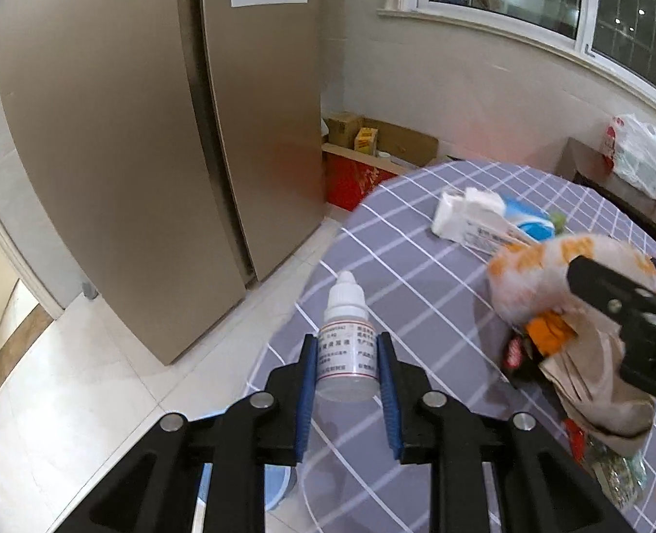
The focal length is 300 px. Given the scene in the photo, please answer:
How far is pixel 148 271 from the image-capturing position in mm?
673

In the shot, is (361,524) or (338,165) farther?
(338,165)

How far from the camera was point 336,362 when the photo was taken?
0.104 meters

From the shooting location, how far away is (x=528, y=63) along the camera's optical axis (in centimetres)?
68.6

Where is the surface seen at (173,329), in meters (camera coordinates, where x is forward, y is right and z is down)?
(0.826, -0.482, 0.193)

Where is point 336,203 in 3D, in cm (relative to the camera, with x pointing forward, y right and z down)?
(142.2, 3.9, -30.4)

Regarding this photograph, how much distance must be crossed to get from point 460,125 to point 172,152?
1045mm

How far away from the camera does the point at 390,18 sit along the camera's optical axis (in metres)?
0.874

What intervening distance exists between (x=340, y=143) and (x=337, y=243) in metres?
1.082

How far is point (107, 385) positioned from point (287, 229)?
3.049 ft

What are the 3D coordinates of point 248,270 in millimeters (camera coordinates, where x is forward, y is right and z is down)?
(1059, -289, 15)

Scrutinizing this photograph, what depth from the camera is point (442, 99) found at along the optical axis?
1.001 metres

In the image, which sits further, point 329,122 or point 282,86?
point 329,122

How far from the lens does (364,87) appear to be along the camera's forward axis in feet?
3.852

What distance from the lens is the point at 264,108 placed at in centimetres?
74.8

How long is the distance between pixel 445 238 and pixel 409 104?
111.0 cm

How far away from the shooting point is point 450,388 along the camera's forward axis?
0.163m

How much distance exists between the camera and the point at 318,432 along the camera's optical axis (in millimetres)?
149

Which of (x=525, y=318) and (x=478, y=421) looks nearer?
(x=478, y=421)

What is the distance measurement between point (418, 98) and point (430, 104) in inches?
2.33

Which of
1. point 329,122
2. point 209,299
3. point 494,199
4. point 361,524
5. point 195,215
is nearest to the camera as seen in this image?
point 361,524

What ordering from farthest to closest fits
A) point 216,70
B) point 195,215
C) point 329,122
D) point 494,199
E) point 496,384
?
point 329,122
point 195,215
point 216,70
point 494,199
point 496,384

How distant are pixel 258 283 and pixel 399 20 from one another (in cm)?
121.1
